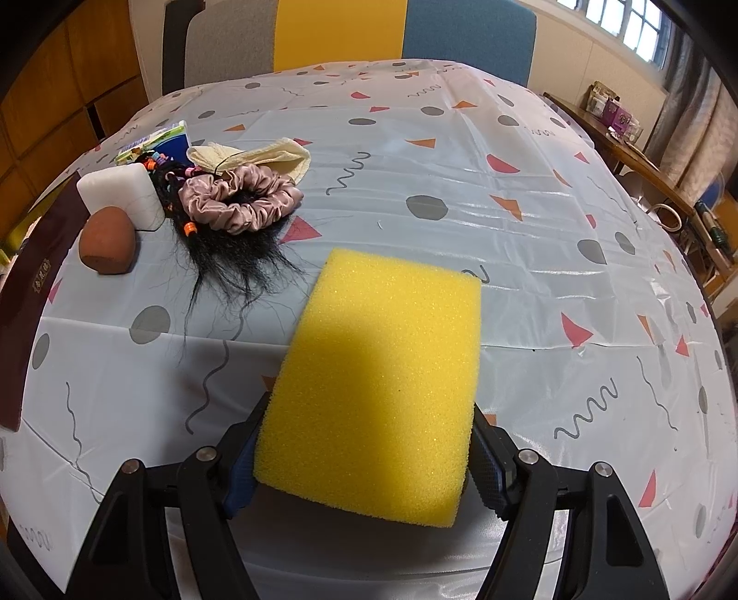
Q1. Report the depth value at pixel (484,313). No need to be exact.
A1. About 0.14 meters from the camera.

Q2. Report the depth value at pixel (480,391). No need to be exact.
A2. About 0.12 meters from the camera.

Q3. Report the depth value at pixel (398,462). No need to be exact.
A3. About 0.08 meters from the camera.

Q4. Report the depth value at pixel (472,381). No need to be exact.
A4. About 0.10 meters from the camera.

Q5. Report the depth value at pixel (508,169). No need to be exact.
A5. About 0.22 meters from the camera.

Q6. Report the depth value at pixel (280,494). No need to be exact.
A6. About 0.10 meters from the camera.

